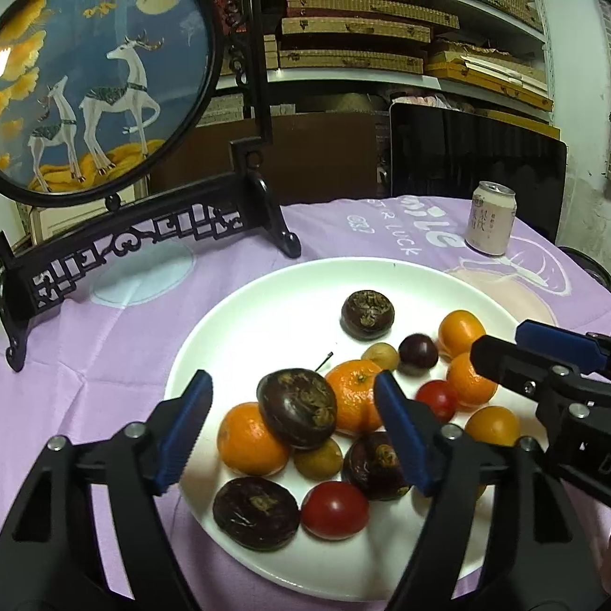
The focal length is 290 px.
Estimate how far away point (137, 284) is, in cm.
32.7
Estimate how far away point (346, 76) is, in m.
0.776
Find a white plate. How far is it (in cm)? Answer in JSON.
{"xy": [280, 321], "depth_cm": 23.4}
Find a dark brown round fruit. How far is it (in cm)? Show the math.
Position in the image: (366, 310)
Edges: (340, 314), (394, 314)
Size in pixels = 394 - 340 = 54 px
Actual size: about 4.2 cm
Depth = focal length * actual size / size in pixels = 290 * 4.2 / 54 = 22.6 cm
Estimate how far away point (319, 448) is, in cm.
13.1
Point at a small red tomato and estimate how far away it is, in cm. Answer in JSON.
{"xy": [334, 510], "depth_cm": 9.9}
